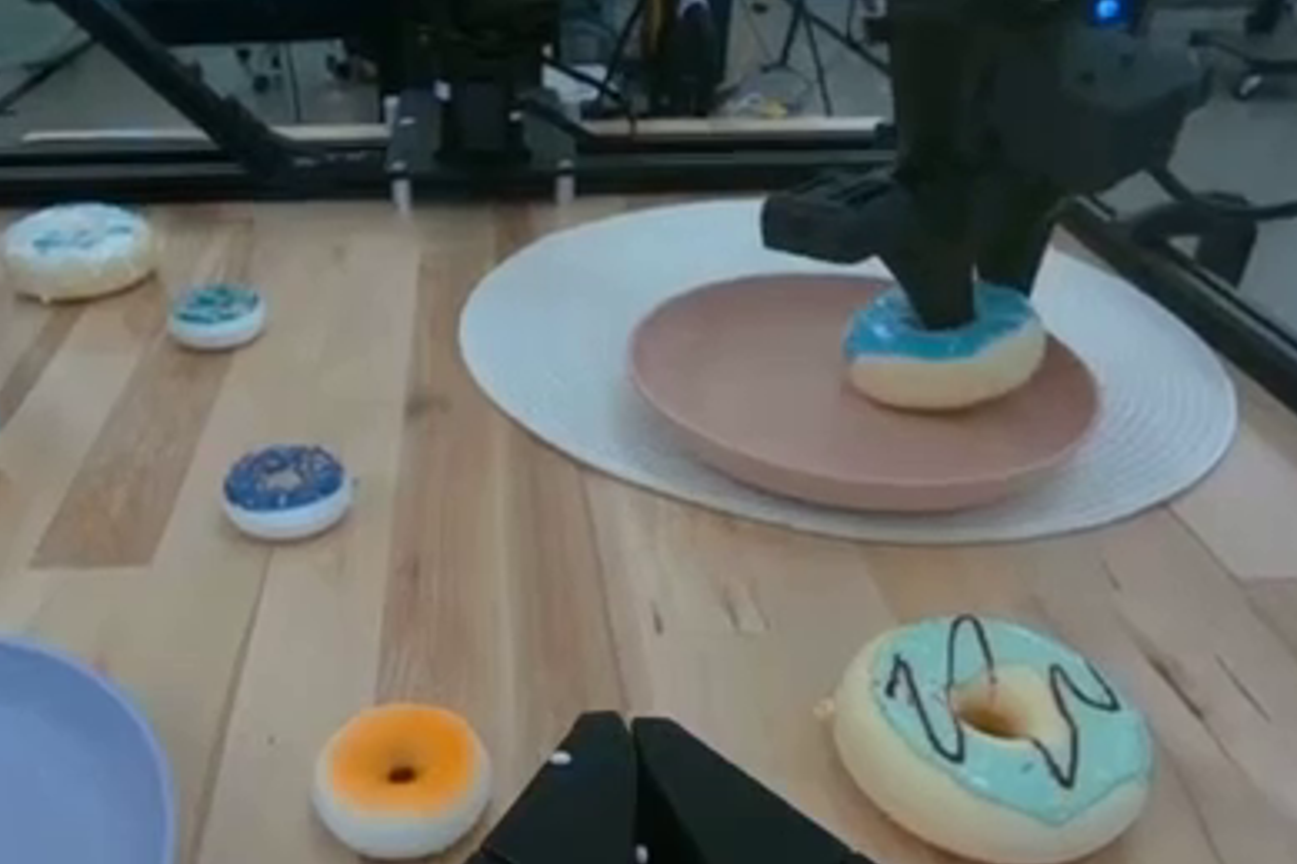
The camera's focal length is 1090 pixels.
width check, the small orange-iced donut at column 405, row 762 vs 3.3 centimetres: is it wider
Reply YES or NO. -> YES.
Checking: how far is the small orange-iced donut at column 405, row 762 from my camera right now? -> 12 inches.
